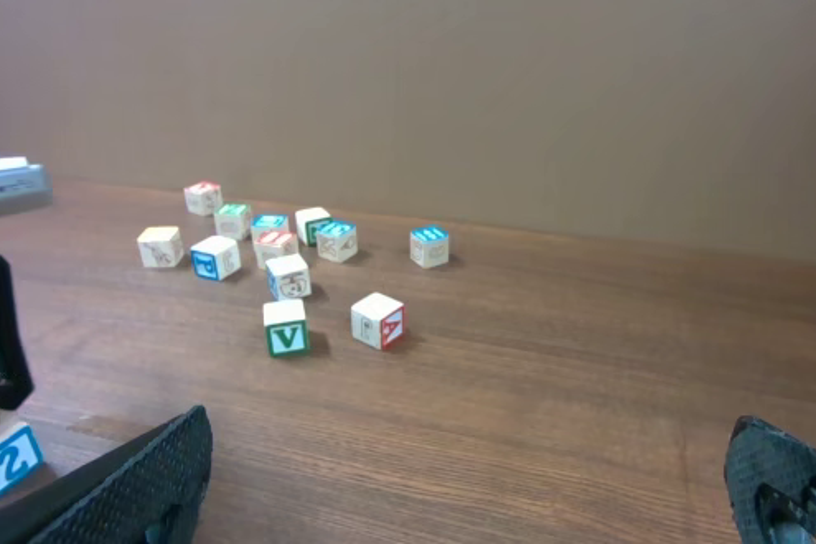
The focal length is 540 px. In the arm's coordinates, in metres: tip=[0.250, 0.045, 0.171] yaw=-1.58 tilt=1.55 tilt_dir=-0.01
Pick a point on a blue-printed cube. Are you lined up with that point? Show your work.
Blue-printed cube: at (429, 238)
Where the gripper would land if lowered straight down: below the image
Error right in the image ~ -0.036 m
Error up in the image ~ 0.405 m
Image right, in the arm's axes = (cos(yaw), sin(yaw)) = (cos(-1.58), sin(-1.58)) = (-0.009, -1.000)
Image up, in the arm's axes = (-sin(yaw), cos(yaw)) = (1.000, -0.009)
Move = error right * image right + error up * image up = -0.036 * (-0.009, -1.000) + 0.405 * (1.000, -0.009) = (0.405, 0.032) m
Goal = tip + move = (0.250, 0.045) + (0.405, 0.032) = (0.655, 0.077) m
Length of the move = sqrt(0.405**2 + 0.032**2) = 0.406 m
Lined up (within 0.02 m)? 0.406 >= 0.02, so no
